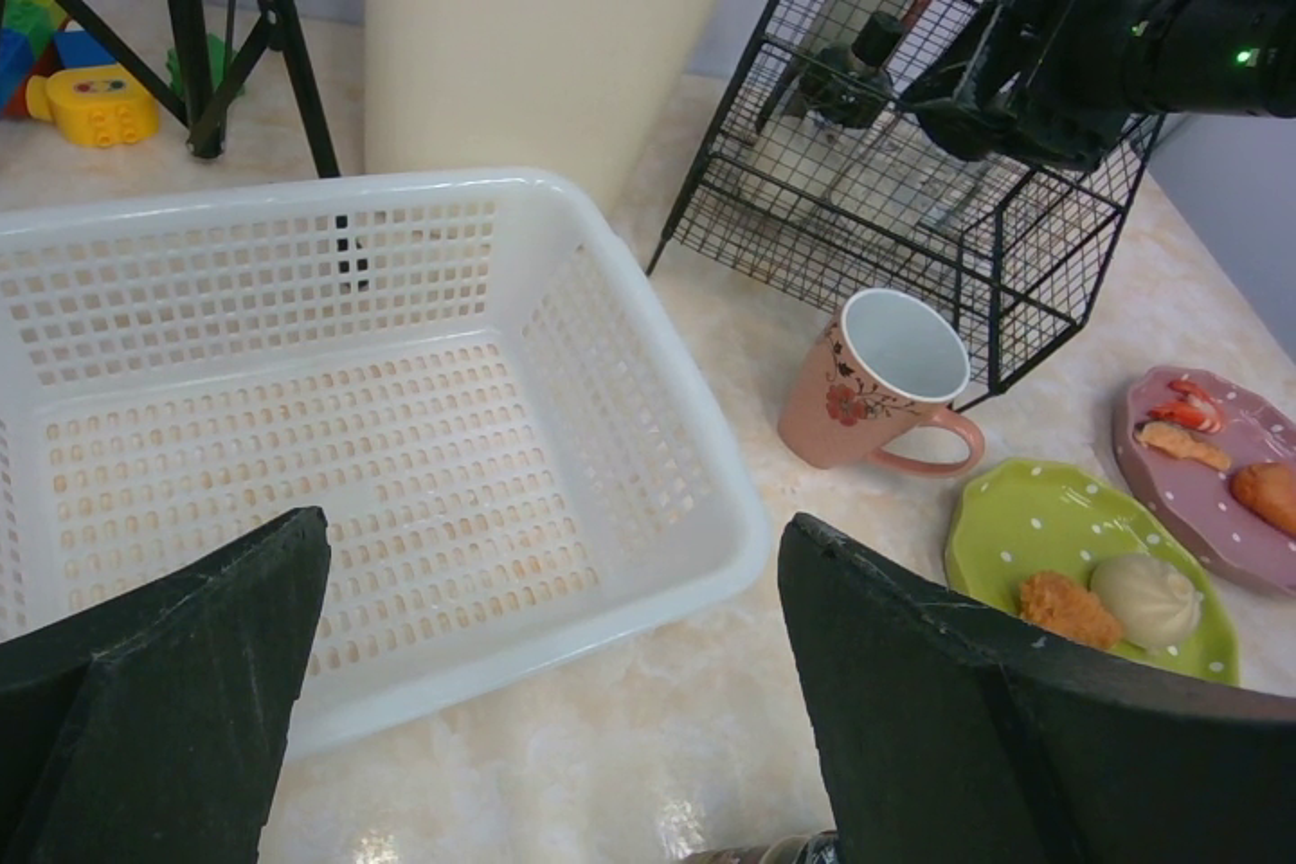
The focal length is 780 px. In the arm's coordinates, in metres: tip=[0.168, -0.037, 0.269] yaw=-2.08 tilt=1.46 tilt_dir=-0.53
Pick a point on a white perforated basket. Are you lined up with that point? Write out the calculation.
White perforated basket: at (126, 373)
Going straight down, the gripper lands at: (421, 778)
Offset right in the image ~ -0.177 m
Offset up in the image ~ 0.188 m
Image right, in the arm's axes = (cos(yaw), sin(yaw)) = (cos(-2.08), sin(-2.08)) = (-0.487, -0.873)
Image up, in the arm's axes = (-sin(yaw), cos(yaw)) = (0.873, -0.487)
Move = offset right * image right + offset up * image up = -0.177 * (-0.487, -0.873) + 0.188 * (0.873, -0.487) = (0.250, 0.063) m
New position = tip + move = (0.168, -0.037) + (0.250, 0.063) = (0.418, 0.026) m
Length of the move = sqrt(0.250**2 + 0.063**2) = 0.258 m
Lined up (within 0.02 m)? 0.258 >= 0.02, so no
